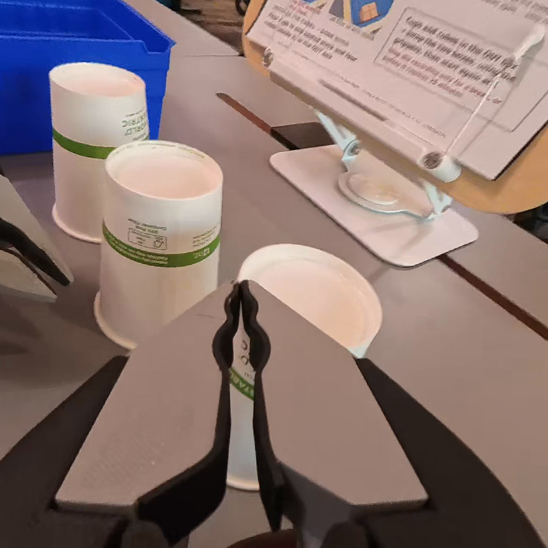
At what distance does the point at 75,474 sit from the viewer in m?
0.06

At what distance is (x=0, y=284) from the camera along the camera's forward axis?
18.4 cm

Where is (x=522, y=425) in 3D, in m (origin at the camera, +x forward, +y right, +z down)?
(0.287, 0.176, 0.112)

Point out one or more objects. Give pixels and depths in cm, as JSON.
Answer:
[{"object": "document stand", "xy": [485, 5], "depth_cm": 30.7}]

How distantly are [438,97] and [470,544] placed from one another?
32.4 centimetres

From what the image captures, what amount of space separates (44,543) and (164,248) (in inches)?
6.69

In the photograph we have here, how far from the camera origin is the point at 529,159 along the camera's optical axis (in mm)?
289

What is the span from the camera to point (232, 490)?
0.20 metres

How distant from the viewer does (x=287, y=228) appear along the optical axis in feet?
1.33

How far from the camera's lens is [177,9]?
13.616ft

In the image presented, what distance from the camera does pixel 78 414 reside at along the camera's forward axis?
74 millimetres

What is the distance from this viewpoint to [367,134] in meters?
0.35

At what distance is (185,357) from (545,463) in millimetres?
289

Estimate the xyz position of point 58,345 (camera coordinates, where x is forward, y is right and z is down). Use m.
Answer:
(0.239, -0.140, 0.047)
